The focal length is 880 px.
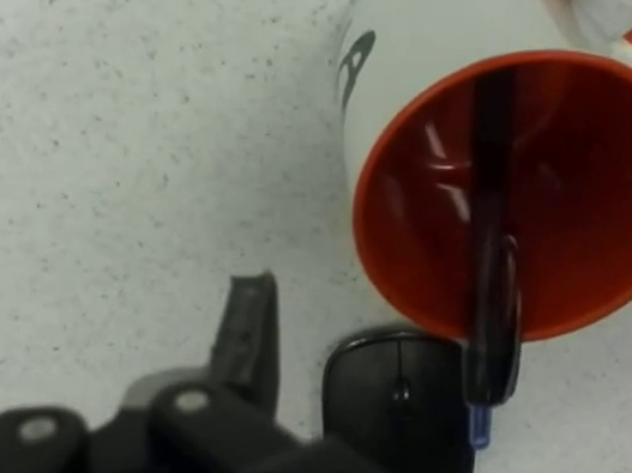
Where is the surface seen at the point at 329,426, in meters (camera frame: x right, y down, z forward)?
(0.006, 0.077, 0.357)

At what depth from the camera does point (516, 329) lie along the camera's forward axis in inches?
9.08

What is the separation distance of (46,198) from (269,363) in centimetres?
19.9

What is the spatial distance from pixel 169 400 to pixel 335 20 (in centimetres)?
19.3

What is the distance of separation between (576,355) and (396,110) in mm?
203

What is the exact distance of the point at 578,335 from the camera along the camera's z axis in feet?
1.174

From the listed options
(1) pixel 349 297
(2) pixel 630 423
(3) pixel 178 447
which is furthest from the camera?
(2) pixel 630 423

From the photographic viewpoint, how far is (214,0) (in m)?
0.280

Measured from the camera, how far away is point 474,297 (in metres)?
0.234

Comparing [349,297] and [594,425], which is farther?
[594,425]

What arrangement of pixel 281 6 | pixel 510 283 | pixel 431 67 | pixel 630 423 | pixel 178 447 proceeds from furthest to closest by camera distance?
pixel 630 423
pixel 281 6
pixel 510 283
pixel 431 67
pixel 178 447

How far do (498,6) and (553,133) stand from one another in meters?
0.080

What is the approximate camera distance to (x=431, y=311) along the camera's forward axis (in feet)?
0.752

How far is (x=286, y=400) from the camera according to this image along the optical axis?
0.371 metres

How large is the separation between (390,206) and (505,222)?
0.033 metres

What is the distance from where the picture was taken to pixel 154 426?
0.373 feet

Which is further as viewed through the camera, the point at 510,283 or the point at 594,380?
the point at 594,380

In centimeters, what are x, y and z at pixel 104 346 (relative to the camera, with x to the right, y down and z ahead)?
(-8.4, 4.4, 35.3)

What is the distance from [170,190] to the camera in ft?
1.038

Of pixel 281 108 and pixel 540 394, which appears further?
pixel 540 394

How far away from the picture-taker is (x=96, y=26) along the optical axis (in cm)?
28.4

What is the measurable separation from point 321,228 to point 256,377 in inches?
7.84

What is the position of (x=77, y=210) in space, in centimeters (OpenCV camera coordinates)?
(-8.6, -1.0, 32.0)
